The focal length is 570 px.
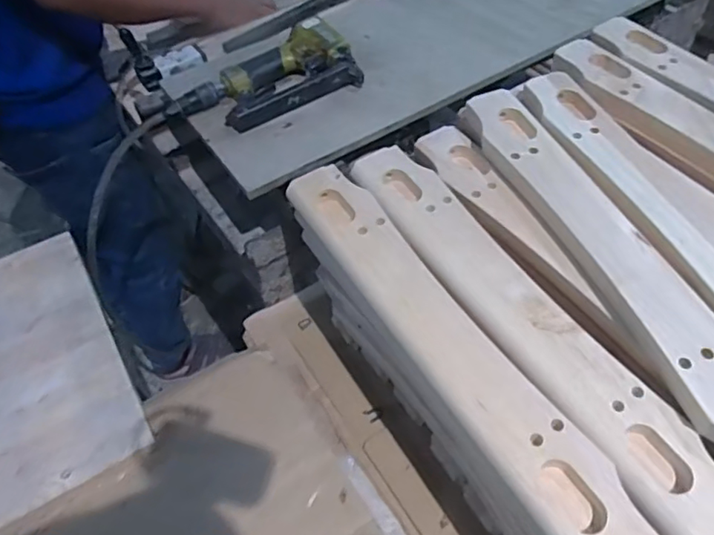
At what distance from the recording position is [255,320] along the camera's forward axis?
2.726 ft

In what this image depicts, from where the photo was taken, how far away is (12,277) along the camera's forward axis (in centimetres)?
77.5

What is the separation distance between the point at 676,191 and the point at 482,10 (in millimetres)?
491

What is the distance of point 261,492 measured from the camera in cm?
58.8

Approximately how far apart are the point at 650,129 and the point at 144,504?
670mm

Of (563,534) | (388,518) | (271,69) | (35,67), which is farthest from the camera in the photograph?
(35,67)

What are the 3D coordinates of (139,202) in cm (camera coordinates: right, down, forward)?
(-43.6, -13.0, 118.5)

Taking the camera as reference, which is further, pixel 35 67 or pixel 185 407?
pixel 35 67

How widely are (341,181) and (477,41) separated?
1.206ft

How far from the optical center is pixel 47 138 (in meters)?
1.042

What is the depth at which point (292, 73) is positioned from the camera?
787mm

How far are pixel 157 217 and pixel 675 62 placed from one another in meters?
0.970

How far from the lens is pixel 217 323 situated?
172.8cm

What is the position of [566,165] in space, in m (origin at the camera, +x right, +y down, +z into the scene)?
(0.221, -0.107, 0.591)

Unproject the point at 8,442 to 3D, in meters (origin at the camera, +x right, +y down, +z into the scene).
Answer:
(-0.369, 0.187, 0.634)

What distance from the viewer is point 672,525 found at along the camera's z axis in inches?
15.86

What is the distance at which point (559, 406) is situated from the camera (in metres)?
0.466

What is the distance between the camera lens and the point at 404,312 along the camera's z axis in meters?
0.536

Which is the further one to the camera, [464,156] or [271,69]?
[271,69]

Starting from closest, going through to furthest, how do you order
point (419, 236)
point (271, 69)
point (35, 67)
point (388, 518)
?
point (419, 236) < point (388, 518) < point (271, 69) < point (35, 67)

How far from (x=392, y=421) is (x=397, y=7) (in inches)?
26.02

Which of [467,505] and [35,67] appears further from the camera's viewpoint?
[35,67]

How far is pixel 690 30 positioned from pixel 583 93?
2.187 feet
